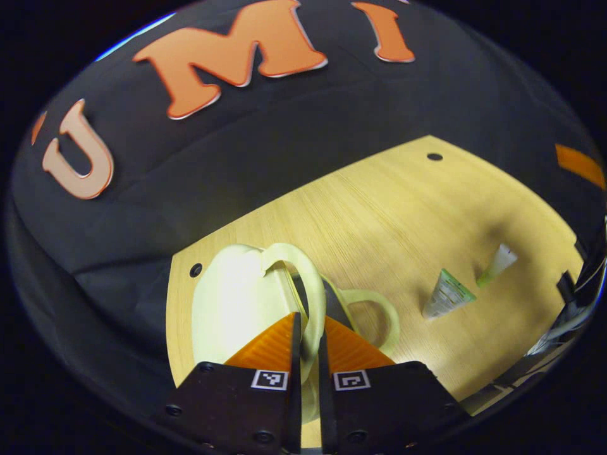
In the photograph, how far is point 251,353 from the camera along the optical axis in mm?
85

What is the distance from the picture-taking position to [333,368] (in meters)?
0.07

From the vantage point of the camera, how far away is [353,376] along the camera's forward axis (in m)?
0.06

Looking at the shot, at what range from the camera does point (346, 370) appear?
0.07m

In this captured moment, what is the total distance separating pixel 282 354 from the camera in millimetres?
86

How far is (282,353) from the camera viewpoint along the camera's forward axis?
0.285ft

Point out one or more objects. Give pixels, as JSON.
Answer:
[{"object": "smaller pale tube", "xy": [497, 262]}, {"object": "green-and-white tube", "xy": [447, 294]}, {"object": "cream suitcase", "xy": [232, 297]}, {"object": "wooden table", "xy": [384, 208]}]

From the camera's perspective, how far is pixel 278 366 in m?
0.07
